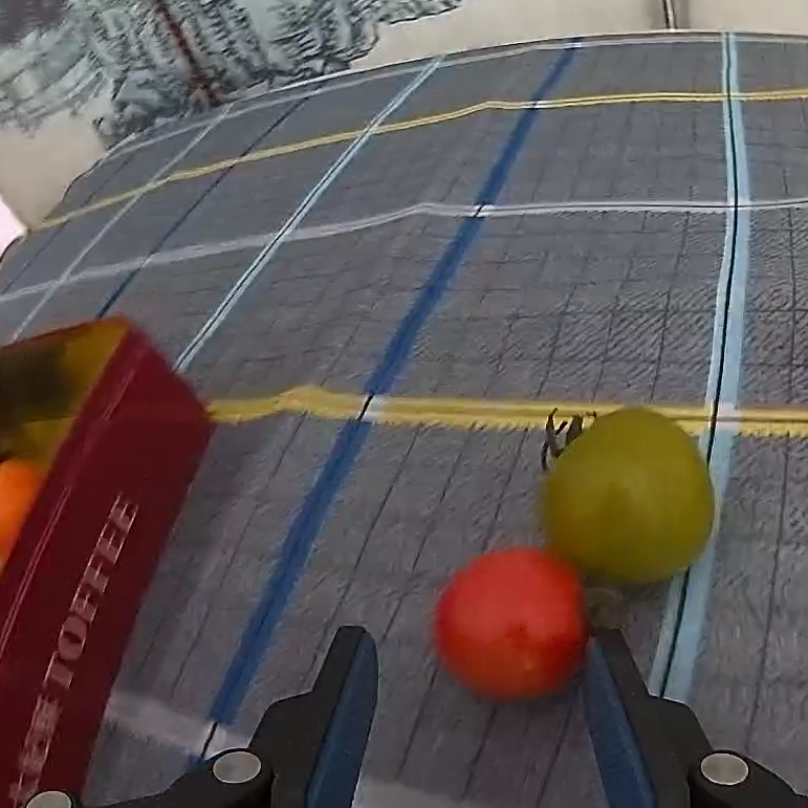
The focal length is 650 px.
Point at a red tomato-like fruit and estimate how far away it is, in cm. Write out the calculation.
Location: (509, 615)
Edges: (435, 633), (584, 616)
Size in the image = √((584 − 435)² + (633 − 616)²) = 150 px
Real size ≈ 3.0 cm
Depth = focal length × real size ÷ size in the image = 650 × 3.0 ÷ 150 = 13.0 cm
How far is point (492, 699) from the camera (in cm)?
13.7
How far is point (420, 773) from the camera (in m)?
0.130
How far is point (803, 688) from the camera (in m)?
0.118
